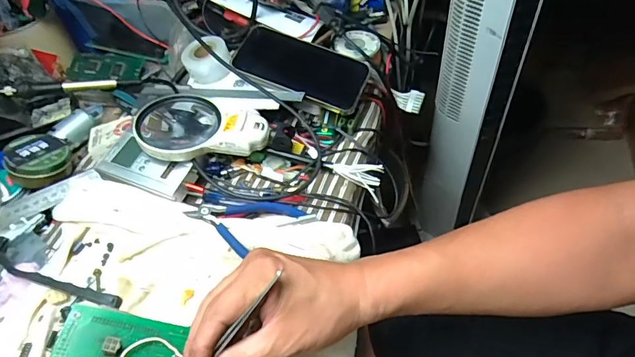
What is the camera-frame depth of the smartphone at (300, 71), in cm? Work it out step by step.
Edges: (241, 44), (362, 93)
Actual span across the view ≈ 16.0 cm
Span in pixels = √((362 − 241)² + (93 − 44)²) = 131 px
Focal length ≈ 440 px
Depth = focal length × actual span ÷ span in pixels = 440 × 16.0 ÷ 131 = 53.7 cm
